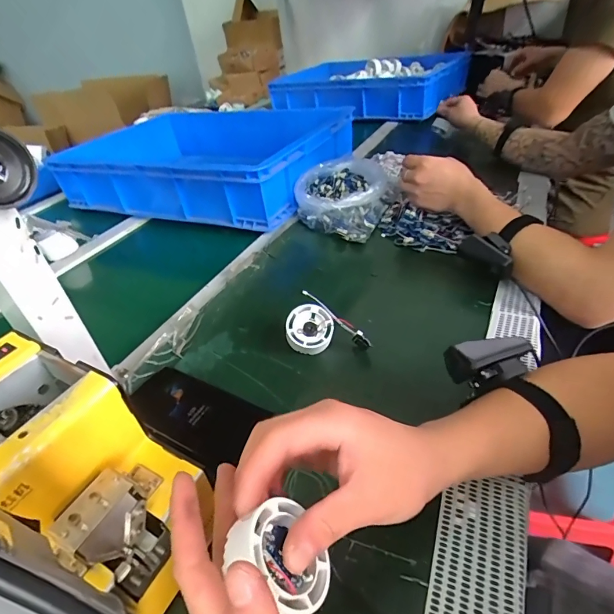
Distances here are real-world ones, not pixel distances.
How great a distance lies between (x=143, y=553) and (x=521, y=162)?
98.9 cm

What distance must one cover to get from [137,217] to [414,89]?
2.870 ft

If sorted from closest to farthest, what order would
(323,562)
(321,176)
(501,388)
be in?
(323,562) < (501,388) < (321,176)

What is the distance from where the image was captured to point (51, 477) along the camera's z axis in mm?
232

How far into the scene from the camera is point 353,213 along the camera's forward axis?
679 mm

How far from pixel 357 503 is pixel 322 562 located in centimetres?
3.7

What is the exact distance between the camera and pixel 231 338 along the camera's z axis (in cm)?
49.9

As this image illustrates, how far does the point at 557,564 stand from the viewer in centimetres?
40.9

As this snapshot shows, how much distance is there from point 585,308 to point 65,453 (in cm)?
53.4

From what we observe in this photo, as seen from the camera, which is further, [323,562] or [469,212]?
[469,212]

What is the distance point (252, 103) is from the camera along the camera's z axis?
1796 mm

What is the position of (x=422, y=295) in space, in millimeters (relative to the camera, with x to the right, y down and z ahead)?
(161, -16, 546)

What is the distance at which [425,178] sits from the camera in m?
0.61

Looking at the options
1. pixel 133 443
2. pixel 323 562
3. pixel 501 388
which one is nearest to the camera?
pixel 323 562

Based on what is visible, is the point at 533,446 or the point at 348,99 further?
the point at 348,99

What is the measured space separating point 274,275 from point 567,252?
1.270ft

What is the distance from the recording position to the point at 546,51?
1.21 meters

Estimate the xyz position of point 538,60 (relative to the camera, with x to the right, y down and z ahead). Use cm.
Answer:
(74.0, -78.7, 125.0)

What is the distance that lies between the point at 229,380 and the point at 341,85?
3.772 feet

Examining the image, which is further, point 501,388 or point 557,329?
point 557,329

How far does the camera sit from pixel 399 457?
230 mm

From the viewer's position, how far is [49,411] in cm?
24.1

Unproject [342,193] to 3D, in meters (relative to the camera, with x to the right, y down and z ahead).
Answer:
(0.070, -0.225, 0.777)
